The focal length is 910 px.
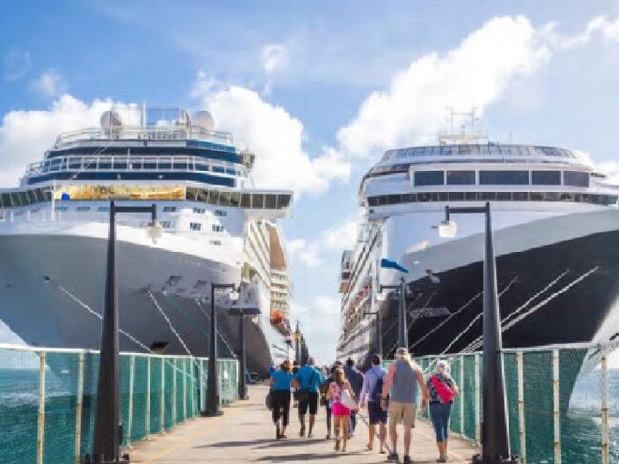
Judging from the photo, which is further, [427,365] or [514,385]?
[427,365]

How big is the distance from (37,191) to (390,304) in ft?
47.8

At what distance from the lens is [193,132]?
145 feet

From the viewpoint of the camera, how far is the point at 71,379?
11.5m

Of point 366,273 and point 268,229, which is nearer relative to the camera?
point 366,273

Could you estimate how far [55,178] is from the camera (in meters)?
37.2

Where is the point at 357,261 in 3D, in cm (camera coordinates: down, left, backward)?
(200, -325, -6153)

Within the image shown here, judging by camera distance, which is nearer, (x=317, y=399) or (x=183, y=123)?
(x=317, y=399)

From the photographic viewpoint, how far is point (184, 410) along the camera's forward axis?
18859mm

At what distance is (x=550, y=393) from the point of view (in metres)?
12.6

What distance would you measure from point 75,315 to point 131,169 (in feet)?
34.7

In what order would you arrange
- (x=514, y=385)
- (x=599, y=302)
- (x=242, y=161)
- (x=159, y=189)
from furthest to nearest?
(x=242, y=161) → (x=159, y=189) → (x=599, y=302) → (x=514, y=385)

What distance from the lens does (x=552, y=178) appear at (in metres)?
35.6

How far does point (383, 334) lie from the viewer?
3669cm

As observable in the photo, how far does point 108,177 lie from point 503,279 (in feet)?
59.5

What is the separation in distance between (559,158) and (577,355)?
2617 cm

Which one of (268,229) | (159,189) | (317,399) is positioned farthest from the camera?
(268,229)

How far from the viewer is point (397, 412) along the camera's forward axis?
11.3 m

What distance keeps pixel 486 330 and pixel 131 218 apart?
72.8ft

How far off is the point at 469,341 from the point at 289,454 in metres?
18.1

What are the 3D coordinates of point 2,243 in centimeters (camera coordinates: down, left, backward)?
(34, 924, -2739)

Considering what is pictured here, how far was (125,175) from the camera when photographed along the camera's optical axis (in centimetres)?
3750

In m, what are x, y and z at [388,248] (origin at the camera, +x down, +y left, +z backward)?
(0.62, -3.01, -34.91)
